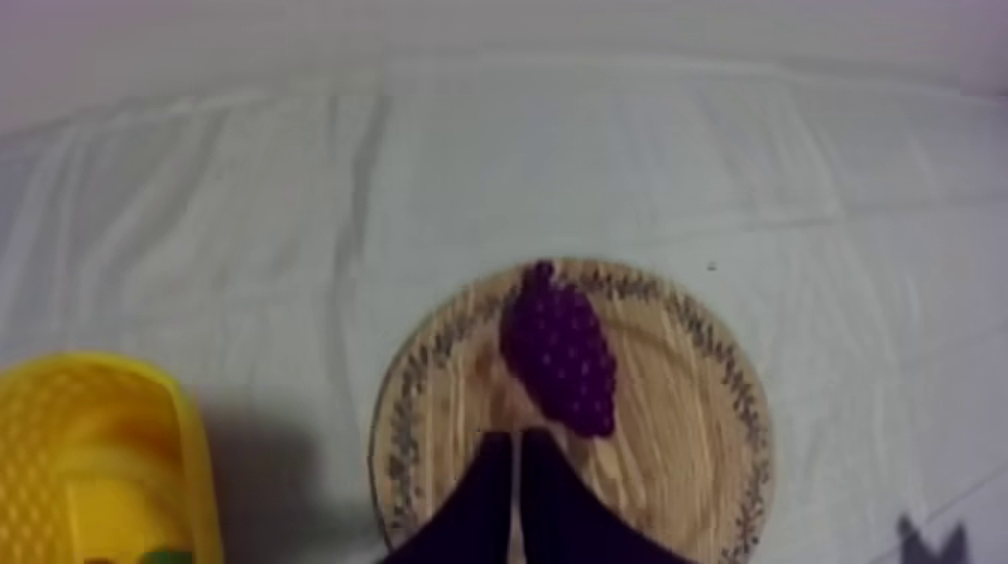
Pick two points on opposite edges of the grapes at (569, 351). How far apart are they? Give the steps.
Real size ≈ 7.8 cm
Opposite edges: (525, 387), (600, 327)
Size in pixels = √((600 − 525)² + (387 − 327)²) = 96 px
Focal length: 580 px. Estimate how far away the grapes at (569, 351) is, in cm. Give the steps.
Distance from the camera = focal length × real size / size in pixels = 580 × 7.8 / 96 = 47.1 cm
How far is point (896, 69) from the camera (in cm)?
70.7
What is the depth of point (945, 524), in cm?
43.8
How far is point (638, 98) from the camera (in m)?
0.630
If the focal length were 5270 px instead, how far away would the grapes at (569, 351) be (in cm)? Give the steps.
Distance from the camera = focal length × real size / size in pixels = 5270 × 7.8 / 96 = 428.2 cm
